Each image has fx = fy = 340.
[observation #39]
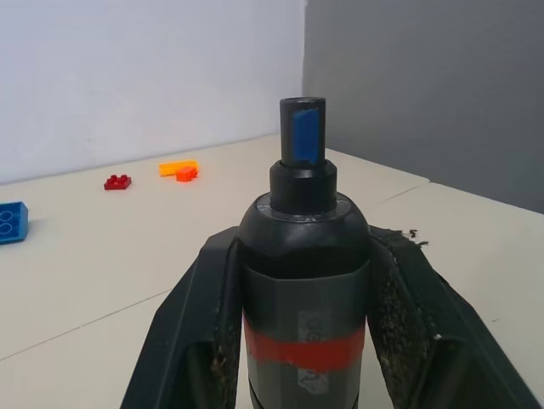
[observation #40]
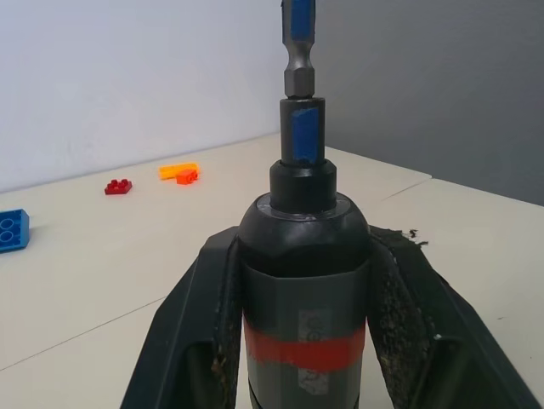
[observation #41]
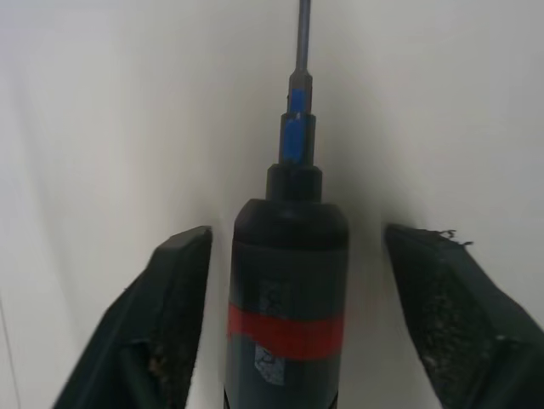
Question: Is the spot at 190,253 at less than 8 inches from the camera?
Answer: Yep

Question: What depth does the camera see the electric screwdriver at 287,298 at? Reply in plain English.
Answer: The range from the camera to the electric screwdriver at 287,298 is 3.1 inches.

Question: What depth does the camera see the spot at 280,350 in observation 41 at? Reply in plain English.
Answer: The spot at 280,350 in observation 41 lies at roughly 3.1 inches from the camera.

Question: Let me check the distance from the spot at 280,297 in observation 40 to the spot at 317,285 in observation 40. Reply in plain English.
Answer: distance from the spot at 280,297 in observation 40 to the spot at 317,285 in observation 40 is roughly 0.4 inches

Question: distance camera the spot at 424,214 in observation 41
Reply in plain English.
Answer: The spot at 424,214 in observation 41 appears at a camera distance of 3.8 inches.

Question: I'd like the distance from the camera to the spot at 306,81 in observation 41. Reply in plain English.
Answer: The distance from the camera to the spot at 306,81 in observation 41 is 3.8 inches.

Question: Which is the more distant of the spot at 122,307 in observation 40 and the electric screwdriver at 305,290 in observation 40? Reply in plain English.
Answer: Of the spot at 122,307 in observation 40 and the electric screwdriver at 305,290 in observation 40, the more distant from the viewpoint is the spot at 122,307 in observation 40.

